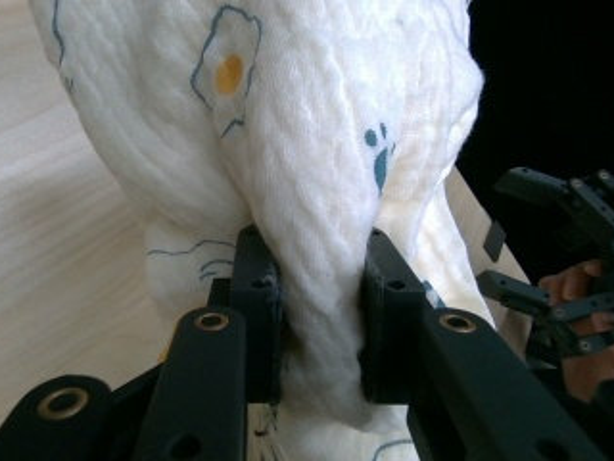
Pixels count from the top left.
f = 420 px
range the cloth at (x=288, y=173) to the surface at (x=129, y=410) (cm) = 5
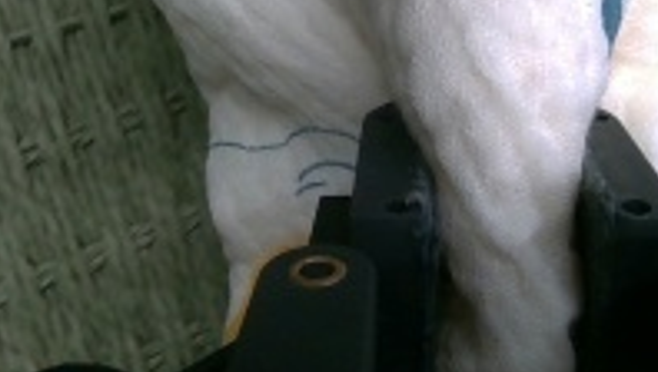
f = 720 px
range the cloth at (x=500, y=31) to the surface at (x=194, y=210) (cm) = 11
